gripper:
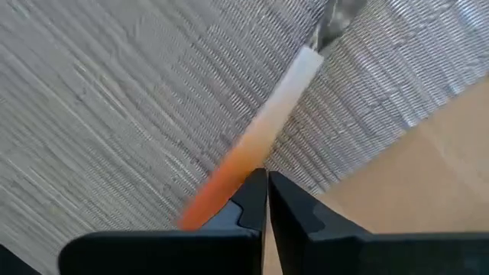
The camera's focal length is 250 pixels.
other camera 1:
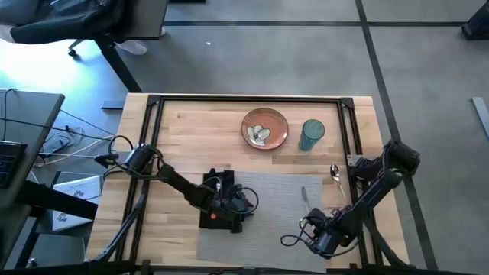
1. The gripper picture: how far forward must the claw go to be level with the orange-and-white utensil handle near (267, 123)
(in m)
0.006
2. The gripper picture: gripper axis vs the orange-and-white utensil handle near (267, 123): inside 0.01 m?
No.
